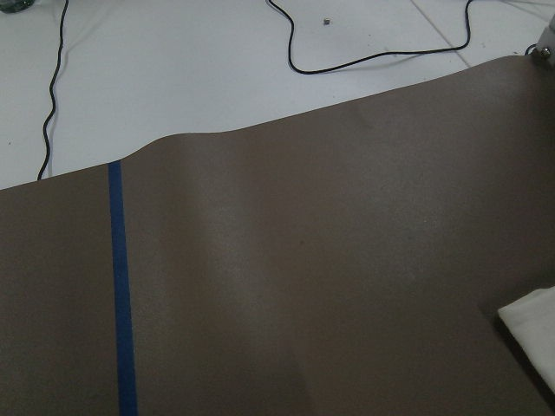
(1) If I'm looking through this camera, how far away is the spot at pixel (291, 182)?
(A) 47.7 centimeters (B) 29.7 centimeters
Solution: B
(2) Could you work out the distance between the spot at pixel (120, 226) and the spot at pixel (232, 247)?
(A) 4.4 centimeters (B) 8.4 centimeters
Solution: B
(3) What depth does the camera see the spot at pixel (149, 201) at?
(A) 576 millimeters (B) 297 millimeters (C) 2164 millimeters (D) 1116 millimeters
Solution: B
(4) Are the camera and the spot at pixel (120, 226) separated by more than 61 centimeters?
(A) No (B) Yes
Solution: A
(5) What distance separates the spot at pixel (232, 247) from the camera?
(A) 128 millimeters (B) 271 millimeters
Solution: B
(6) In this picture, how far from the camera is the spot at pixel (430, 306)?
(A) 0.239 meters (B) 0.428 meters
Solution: A
